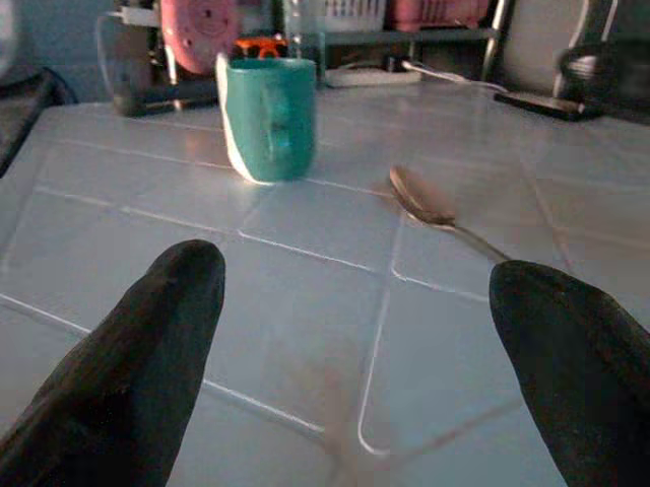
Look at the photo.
(1) How far does the camera sit from pixel (418,300)? Use a full sentence.
Solution: Measured from the camera, pixel (418,300) is 21.9 centimetres away.
(2) How far does the camera sit from the mug near (268,117)? Use a full sentence.
Solution: Measured from the camera, the mug near (268,117) is 29.9 centimetres away.
(3) How far does the camera sit from pixel (388,59)? Use a full sentence.
Solution: Measured from the camera, pixel (388,59) is 75.4 centimetres away.
(4) How far does the camera sit from pixel (243,238)? Use a full sentence.
Solution: Measured from the camera, pixel (243,238) is 27.2 centimetres away.
(5) How far does the camera sit from pixel (20,244)? Use a full sentence.
Solution: Measured from the camera, pixel (20,244) is 27.0 centimetres away.
(6) How far does the camera sit from pixel (53,343)? Use a full sentence.
Solution: Measured from the camera, pixel (53,343) is 19.2 centimetres away.
(7) More than 4 centimetres between the camera and pixel (578,346)?
Solution: Yes
